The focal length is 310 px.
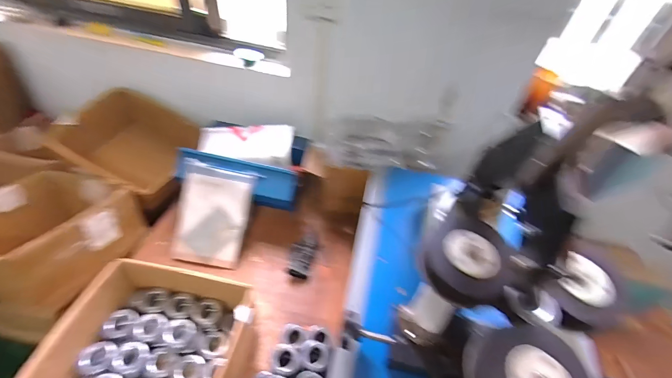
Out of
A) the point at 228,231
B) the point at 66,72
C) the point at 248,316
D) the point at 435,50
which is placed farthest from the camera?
the point at 66,72

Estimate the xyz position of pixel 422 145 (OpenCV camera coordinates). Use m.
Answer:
(0.250, -0.125, 0.893)

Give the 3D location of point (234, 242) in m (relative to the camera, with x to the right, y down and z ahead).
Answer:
(-0.289, 0.152, 0.884)

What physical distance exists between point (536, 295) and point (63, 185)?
4.130 ft

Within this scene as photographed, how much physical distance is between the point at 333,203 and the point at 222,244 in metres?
0.34

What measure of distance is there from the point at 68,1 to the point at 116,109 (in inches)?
16.05

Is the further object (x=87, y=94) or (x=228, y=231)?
(x=87, y=94)

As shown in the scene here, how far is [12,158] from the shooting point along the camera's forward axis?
1.07 meters

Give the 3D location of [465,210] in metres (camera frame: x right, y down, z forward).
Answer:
(0.282, 0.046, 0.673)

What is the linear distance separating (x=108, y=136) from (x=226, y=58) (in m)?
0.49

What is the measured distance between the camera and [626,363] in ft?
2.53

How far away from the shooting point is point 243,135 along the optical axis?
0.97 m

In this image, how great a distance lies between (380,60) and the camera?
2.866ft

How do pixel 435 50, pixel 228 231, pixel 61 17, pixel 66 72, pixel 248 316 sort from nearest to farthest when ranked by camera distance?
pixel 248 316 → pixel 435 50 → pixel 228 231 → pixel 61 17 → pixel 66 72

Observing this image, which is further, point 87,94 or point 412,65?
point 87,94

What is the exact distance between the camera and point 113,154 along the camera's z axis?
1064 millimetres

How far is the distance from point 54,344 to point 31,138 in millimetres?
972

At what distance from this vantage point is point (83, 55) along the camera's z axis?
3.719 feet

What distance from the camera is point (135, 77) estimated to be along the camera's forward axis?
4.065ft

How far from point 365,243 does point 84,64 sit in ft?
4.10

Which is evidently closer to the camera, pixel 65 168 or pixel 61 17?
pixel 65 168

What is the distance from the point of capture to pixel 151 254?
900mm

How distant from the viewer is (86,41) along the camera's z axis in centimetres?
111.2
